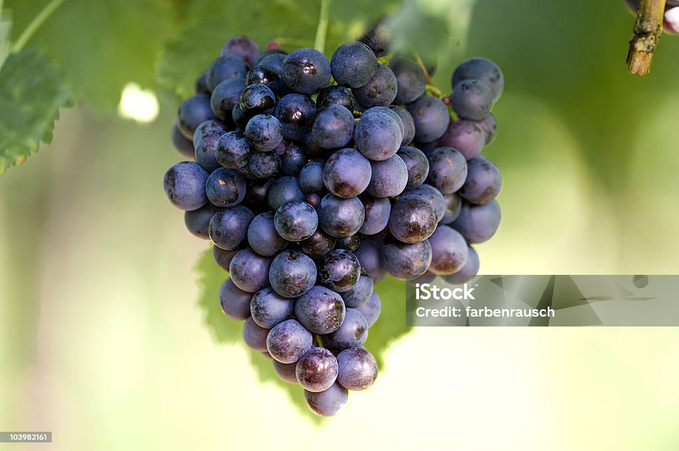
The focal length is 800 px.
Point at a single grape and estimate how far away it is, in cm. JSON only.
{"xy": [480, 75], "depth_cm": 26.9}
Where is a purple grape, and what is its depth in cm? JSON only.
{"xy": [319, 310], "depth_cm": 23.0}
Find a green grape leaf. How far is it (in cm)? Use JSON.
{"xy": [260, 362], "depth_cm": 32.6}
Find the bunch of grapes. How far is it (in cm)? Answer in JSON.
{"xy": [332, 194], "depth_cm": 23.1}
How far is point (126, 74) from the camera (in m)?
0.348
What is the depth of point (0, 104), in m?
0.317
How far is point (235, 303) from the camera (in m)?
0.249
